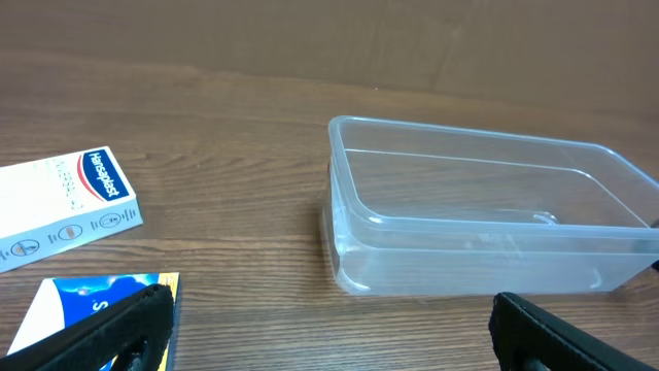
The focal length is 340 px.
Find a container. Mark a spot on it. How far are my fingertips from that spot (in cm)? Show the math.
Where the fingertips would meet: at (327, 304), depth ~ 9.5 cm
Container: at (470, 211), depth ~ 39.1 cm
Forward = object depth - fingertip depth = 39.1 - 9.5 = 29.6 cm
Right of the fingertips ~ 16.4 cm
Down from the fingertips ~ -0.4 cm
Straight-line distance = sqrt(forward**2 + right**2 + down**2) = sqrt(29.6**2 + 16.4**2 + (-0.4)**2) = 33.8 cm
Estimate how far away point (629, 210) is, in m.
0.331
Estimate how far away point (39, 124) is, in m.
0.365
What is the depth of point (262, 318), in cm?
24.5
